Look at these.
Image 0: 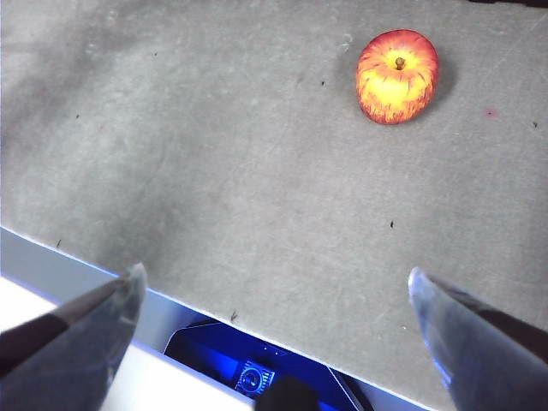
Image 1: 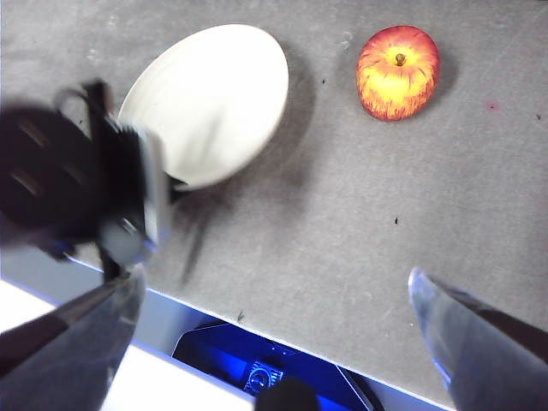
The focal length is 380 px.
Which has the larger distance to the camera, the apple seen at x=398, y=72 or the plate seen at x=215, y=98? the plate
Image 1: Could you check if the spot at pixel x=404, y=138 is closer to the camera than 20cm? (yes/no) no
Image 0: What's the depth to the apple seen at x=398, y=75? 30.9cm
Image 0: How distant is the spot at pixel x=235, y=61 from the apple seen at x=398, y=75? 20.0cm
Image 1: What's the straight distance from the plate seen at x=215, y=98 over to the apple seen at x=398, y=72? 20.7cm
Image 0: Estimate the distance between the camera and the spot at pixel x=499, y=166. 32.9cm
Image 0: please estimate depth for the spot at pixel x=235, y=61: 43.6cm
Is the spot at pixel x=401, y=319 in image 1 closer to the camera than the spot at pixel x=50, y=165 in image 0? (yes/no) yes
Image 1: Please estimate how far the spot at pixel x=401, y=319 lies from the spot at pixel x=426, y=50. 21.5cm
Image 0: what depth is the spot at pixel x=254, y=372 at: 89.7cm
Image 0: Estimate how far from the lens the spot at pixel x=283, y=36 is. 42.9cm
